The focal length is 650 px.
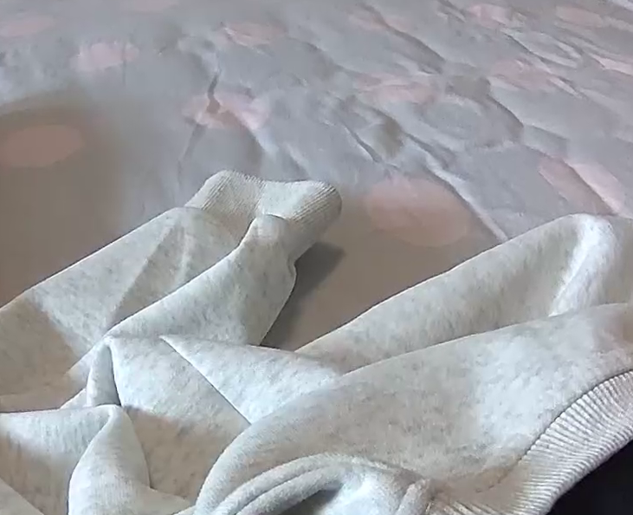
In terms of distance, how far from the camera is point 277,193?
1.209 feet

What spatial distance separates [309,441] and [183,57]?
1.738ft

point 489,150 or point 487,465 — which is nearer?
point 487,465

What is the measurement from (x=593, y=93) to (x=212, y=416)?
54.9cm

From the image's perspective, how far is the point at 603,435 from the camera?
146 millimetres

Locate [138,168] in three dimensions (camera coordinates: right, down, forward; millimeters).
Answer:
(-123, -65, 444)

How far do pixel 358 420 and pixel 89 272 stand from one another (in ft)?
0.685

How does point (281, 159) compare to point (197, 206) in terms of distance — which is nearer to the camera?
point (197, 206)

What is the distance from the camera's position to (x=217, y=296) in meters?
0.293

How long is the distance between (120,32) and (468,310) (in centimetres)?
54.0

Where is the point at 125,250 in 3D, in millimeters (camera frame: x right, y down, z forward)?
(-99, -5, 328)

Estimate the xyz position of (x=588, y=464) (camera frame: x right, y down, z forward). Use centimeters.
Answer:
(6.6, 4.5, 13.8)

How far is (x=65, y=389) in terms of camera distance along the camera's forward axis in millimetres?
268

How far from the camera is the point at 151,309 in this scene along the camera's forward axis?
0.290 metres

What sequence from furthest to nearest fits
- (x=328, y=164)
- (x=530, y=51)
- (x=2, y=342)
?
1. (x=530, y=51)
2. (x=328, y=164)
3. (x=2, y=342)

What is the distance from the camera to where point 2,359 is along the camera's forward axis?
0.273 metres

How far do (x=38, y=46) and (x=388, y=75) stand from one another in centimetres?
37.7

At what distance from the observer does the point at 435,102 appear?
54.4 centimetres

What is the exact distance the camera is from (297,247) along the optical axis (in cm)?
33.8

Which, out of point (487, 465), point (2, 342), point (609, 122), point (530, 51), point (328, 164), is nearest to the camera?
point (487, 465)

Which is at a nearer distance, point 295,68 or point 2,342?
point 2,342

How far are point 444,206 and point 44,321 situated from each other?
262mm

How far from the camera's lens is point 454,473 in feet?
0.456
